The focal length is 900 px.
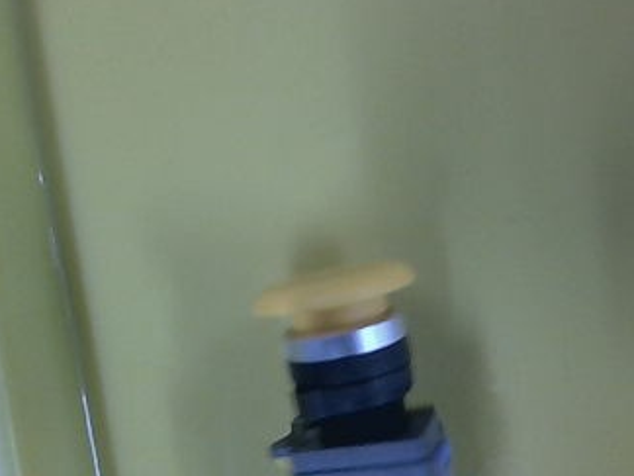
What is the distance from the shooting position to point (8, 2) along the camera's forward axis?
0.222 metres

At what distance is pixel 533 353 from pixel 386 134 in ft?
0.226

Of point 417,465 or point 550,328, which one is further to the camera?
point 550,328

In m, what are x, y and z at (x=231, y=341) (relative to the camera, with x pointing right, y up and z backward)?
(-0.022, -0.027, -0.234)

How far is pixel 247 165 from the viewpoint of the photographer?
0.230m

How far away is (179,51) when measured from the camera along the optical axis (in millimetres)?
226

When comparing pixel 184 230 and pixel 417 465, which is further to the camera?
pixel 184 230

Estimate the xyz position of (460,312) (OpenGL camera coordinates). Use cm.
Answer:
(3.7, -1.9, -23.7)

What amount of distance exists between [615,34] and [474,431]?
10.8cm

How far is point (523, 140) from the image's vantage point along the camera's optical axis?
9.17 inches

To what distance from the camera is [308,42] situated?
227 millimetres

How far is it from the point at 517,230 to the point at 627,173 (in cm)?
3.1

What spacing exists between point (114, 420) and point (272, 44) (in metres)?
0.105

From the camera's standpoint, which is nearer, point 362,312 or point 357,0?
point 362,312

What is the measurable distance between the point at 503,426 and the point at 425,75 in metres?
0.094

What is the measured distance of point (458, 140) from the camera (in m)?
0.232

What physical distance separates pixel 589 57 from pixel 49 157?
138 millimetres

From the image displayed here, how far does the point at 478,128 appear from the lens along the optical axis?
0.762 feet

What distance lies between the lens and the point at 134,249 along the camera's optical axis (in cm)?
23.0

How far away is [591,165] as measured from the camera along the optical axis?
0.234 metres

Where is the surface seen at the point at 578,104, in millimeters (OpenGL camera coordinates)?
(66, 34, -233)
